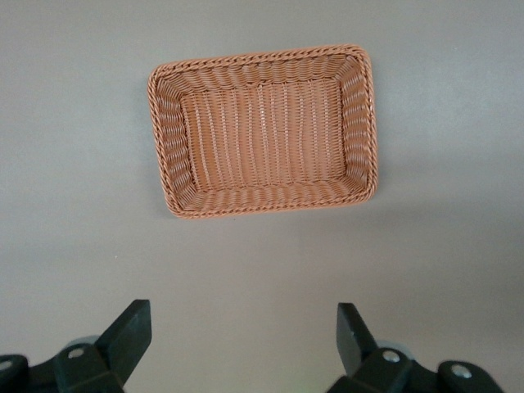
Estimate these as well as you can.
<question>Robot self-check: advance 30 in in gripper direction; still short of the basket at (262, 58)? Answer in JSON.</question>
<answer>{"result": false}</answer>
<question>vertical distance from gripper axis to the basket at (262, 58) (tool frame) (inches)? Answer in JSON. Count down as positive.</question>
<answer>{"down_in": -9.8}</answer>
